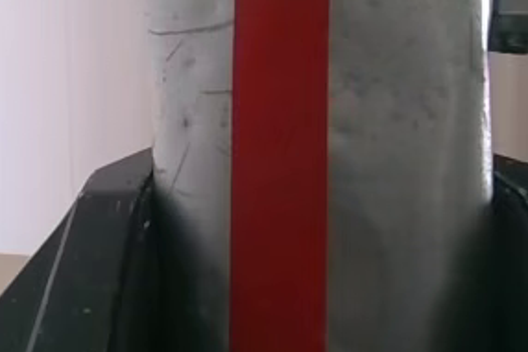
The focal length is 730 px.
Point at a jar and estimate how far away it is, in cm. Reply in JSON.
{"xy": [307, 222], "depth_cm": 6.7}
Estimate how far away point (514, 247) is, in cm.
7.3
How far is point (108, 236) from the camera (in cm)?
6.9
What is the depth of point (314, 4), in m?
0.067
